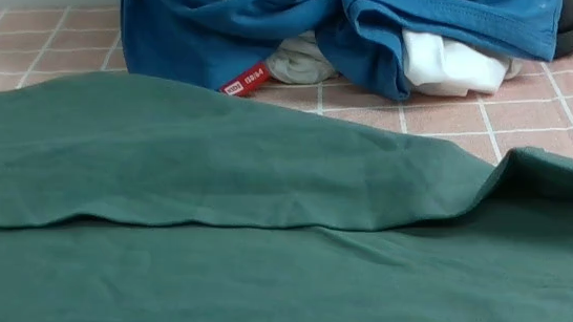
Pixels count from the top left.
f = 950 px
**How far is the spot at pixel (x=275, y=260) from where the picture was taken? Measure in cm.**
43.1cm

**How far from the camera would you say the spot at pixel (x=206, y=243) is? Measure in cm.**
44.7cm

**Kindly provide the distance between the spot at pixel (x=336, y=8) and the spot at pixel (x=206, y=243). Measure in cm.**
19.3cm

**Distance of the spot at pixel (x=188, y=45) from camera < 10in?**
No

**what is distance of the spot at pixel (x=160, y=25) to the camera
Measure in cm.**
58.2cm

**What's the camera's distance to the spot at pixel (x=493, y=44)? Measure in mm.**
584mm

